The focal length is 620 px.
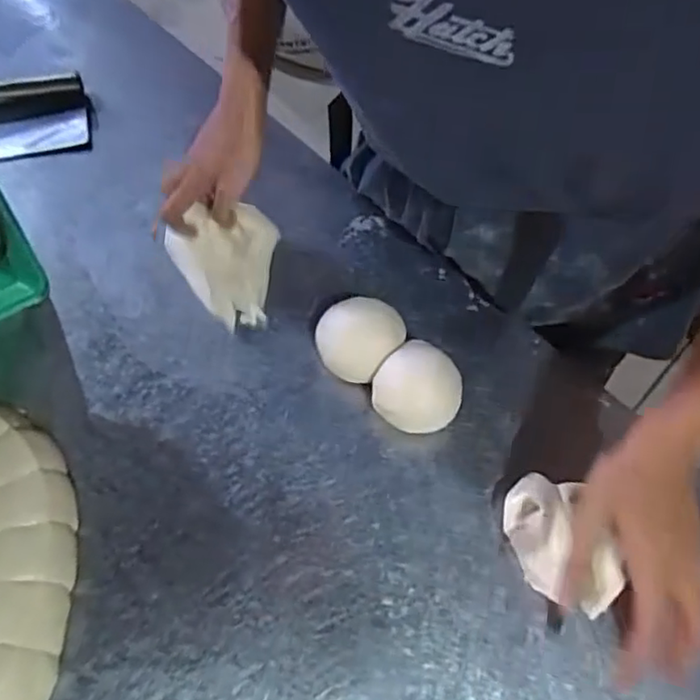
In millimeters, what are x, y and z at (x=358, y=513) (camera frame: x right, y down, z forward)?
(7, 139, 530)

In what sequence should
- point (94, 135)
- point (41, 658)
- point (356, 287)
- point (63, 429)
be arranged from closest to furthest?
point (41, 658) < point (63, 429) < point (356, 287) < point (94, 135)

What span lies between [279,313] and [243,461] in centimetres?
14.8

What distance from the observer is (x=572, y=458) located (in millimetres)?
722

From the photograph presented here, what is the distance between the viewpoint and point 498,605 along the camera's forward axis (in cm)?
50.3

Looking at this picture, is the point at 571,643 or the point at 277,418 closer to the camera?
the point at 571,643

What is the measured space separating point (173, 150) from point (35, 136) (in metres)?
0.146

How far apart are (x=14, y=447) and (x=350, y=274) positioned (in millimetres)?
334

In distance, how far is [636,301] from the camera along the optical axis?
560 mm

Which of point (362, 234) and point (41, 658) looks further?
point (362, 234)

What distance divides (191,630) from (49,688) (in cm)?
10.2

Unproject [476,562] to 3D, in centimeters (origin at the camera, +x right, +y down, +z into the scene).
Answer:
(10.5, 17.6, 51.6)

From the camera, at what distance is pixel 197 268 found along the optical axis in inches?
23.43

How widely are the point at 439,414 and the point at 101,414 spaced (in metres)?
0.299

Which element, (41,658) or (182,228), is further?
(182,228)

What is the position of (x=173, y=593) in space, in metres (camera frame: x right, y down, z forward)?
(-0.139, 0.191, 0.492)

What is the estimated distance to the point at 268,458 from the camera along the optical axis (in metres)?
0.550

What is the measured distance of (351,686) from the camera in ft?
1.542

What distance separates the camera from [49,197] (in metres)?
0.643

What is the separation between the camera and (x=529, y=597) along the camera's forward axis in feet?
1.656

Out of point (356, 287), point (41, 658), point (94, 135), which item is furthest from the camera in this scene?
point (94, 135)

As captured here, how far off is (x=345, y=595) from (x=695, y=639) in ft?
0.815

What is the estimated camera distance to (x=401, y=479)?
0.545 m
